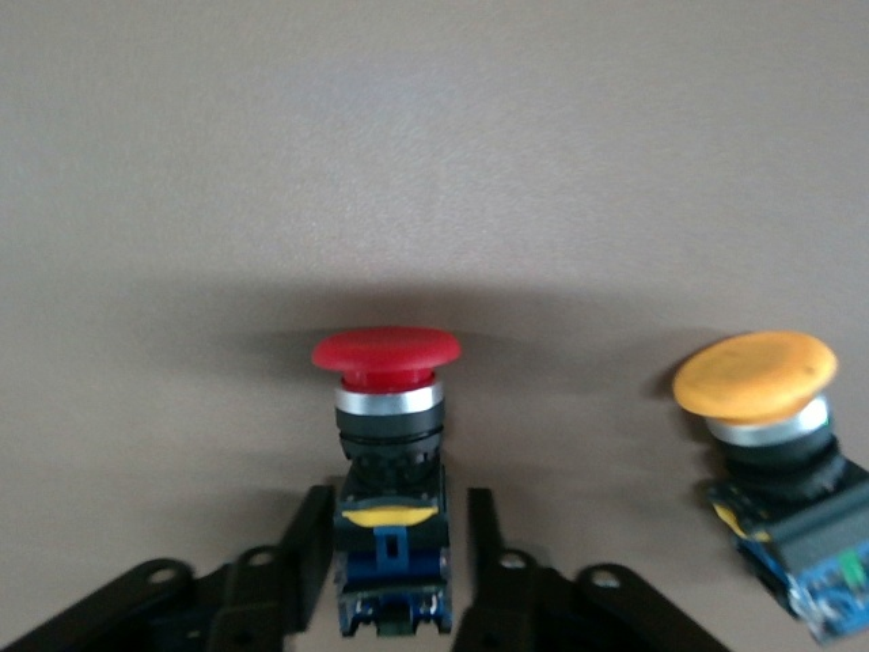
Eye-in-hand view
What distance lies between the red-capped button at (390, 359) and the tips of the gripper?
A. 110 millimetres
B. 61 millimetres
B

